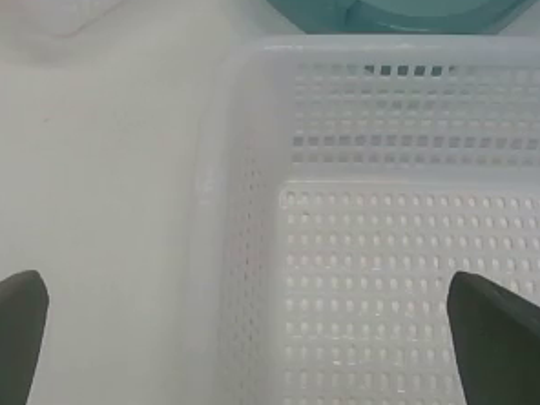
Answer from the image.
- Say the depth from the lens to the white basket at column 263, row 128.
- 46.1 centimetres
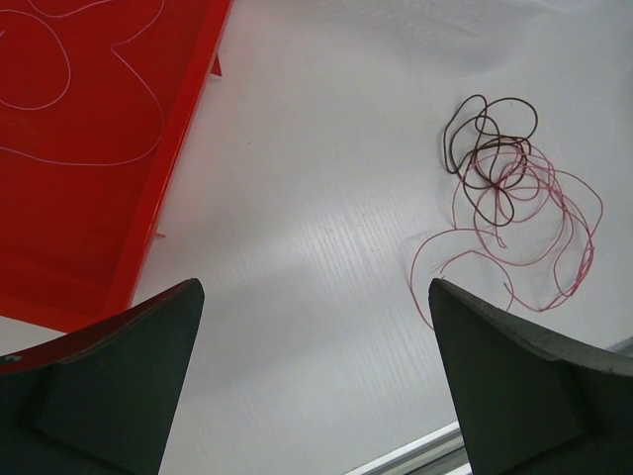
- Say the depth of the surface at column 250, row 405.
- 33.2 centimetres
